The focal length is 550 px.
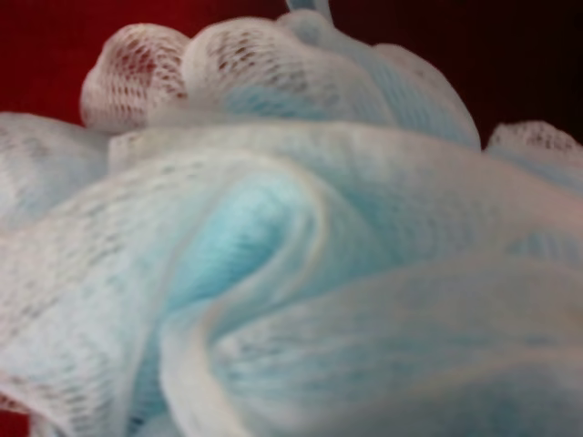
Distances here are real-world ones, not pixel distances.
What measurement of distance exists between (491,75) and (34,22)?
0.133m

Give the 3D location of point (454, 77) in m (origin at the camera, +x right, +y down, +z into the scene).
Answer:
(0.050, -0.042, 0.170)

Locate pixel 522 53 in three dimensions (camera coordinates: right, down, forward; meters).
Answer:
(0.069, -0.049, 0.168)

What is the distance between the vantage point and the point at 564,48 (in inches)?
6.59

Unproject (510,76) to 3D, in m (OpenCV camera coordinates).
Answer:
(0.067, -0.043, 0.170)

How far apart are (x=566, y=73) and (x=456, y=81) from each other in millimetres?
33

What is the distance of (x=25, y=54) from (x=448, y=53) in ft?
0.402

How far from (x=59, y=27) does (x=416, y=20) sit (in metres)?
0.102

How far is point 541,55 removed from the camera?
168 mm

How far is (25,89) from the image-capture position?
159 mm

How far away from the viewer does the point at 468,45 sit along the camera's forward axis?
167mm

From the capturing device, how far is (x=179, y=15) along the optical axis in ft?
0.506

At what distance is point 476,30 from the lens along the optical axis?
6.53 inches

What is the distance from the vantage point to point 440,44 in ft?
0.547

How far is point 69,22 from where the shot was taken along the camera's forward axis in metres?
0.155

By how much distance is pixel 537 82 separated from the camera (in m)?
0.170

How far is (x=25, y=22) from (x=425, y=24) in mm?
113
